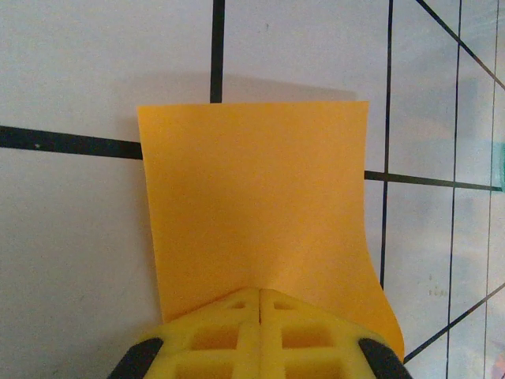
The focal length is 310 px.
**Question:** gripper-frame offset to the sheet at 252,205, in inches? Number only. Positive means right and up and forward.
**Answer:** 0.0, 1.1, 0.5

